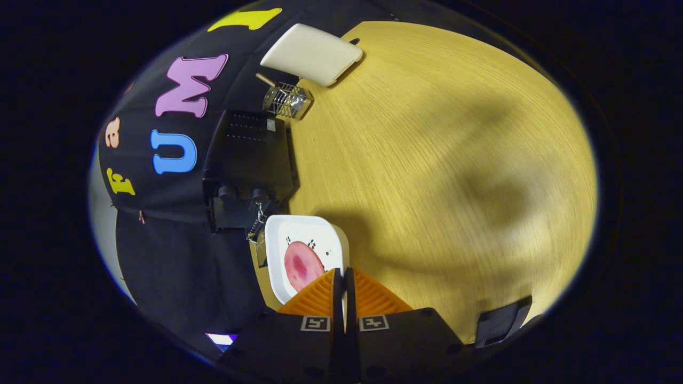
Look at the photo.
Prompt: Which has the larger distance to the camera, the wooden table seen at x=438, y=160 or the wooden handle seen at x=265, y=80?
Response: wooden handle

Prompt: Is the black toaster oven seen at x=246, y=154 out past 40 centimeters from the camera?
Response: no

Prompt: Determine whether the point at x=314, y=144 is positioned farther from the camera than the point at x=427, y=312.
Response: yes

